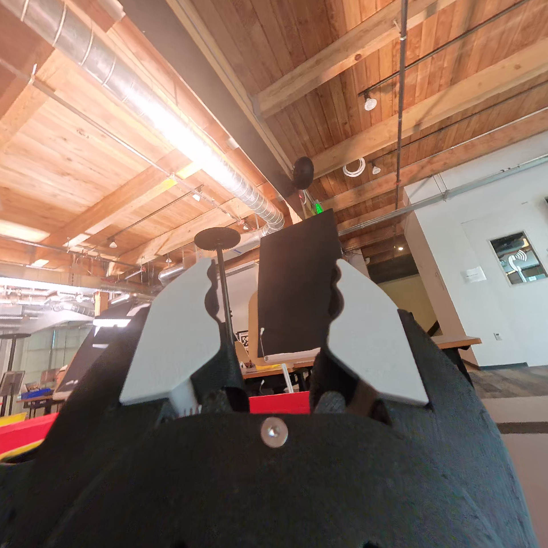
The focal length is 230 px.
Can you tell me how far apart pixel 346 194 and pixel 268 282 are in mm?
4224

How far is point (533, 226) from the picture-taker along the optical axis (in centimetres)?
361.0

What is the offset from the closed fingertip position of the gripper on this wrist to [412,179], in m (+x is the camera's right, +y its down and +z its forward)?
(2.410, -1.637, 3.853)

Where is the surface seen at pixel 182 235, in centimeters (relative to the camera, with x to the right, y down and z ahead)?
(-175.2, -73.9, 439.1)

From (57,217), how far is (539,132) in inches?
292.60

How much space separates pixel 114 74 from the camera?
1421 millimetres

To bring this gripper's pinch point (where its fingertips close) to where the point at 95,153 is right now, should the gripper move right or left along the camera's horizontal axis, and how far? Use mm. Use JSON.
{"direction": "left", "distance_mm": 2136}

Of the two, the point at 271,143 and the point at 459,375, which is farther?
the point at 271,143

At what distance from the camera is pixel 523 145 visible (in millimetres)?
3753

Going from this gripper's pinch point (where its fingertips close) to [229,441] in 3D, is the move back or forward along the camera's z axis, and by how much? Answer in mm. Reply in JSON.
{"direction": "back", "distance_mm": 96}

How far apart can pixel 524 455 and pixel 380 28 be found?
2.873 meters

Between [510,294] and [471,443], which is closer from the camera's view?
[471,443]

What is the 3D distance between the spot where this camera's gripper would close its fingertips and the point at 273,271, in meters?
0.616

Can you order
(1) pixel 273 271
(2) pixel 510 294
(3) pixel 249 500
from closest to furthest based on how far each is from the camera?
(3) pixel 249 500 → (1) pixel 273 271 → (2) pixel 510 294

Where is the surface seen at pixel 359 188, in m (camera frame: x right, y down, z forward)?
(1.596, -1.596, 4.307)

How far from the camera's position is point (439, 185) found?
417.9cm

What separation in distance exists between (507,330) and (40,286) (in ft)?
25.104

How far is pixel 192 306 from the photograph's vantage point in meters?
0.090

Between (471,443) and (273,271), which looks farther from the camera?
(273,271)

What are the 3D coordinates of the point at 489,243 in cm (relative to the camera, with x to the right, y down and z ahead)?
(359.3, -50.1, 382.6)

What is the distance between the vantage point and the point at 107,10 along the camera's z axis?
4.689ft

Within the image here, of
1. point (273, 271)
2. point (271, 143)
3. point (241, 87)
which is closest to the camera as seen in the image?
point (273, 271)

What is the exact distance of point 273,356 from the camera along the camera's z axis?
0.616 meters

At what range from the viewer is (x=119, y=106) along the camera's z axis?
90.91 inches

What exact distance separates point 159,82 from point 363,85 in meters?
2.125

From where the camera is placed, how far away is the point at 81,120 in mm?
2369

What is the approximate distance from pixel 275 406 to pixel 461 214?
5.105m
